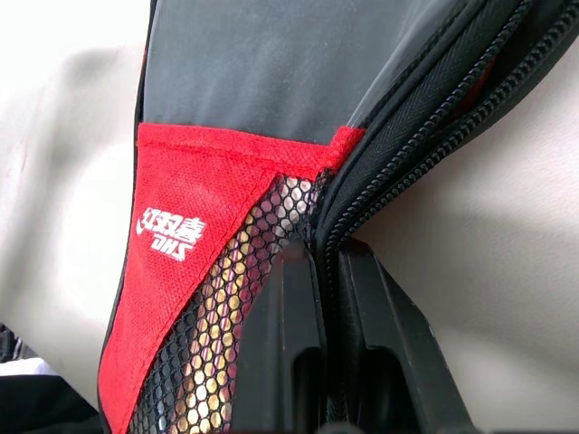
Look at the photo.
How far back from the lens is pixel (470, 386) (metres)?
About 0.085 meters

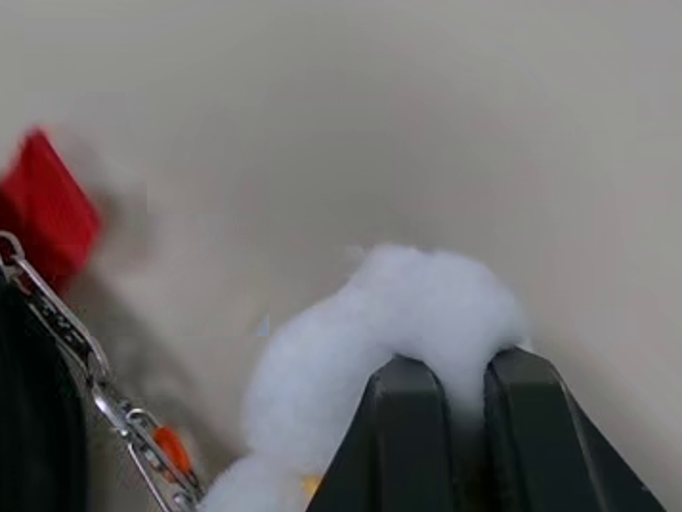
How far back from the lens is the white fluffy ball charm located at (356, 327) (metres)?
About 0.095 meters

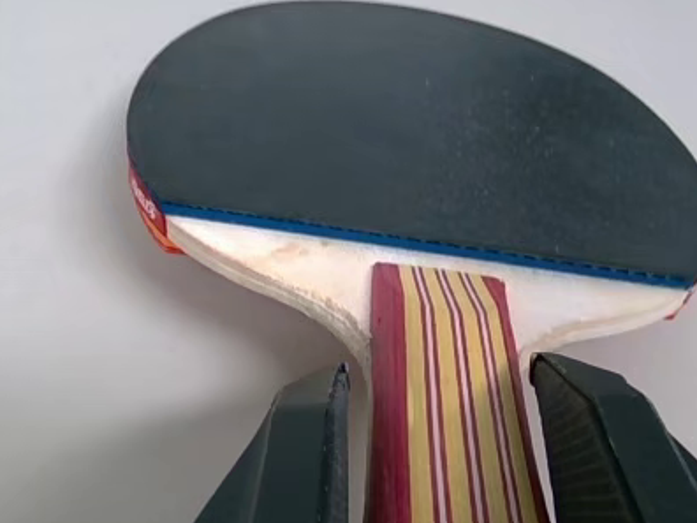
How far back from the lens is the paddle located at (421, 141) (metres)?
About 0.152 meters

